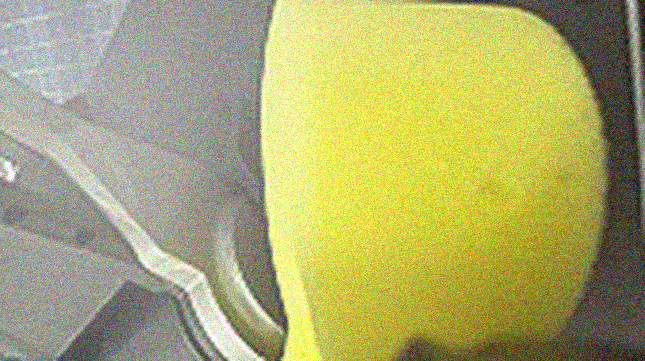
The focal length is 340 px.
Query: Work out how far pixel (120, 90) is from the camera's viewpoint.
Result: 14.6 inches
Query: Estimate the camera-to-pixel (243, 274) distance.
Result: 6.6 inches
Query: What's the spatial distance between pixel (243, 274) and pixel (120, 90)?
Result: 12.2 inches
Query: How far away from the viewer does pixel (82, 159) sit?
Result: 6.9 inches
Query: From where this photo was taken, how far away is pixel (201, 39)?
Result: 10.2 inches
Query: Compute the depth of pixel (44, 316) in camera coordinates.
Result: 7.6 inches
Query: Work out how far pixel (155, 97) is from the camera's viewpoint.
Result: 13.2 inches
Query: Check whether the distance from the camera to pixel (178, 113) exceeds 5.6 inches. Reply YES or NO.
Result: YES
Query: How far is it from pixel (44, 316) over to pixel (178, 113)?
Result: 7.5 inches
